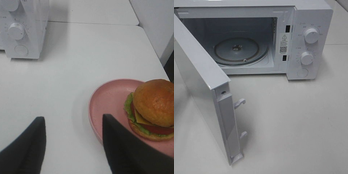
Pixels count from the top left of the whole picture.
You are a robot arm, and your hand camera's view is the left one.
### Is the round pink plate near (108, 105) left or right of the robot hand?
Right.

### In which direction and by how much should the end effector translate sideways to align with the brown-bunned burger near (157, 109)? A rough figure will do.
Right: 0.15m.

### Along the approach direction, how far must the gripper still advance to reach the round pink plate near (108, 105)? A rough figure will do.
0.27m.

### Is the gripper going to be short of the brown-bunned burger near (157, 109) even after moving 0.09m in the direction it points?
Yes.

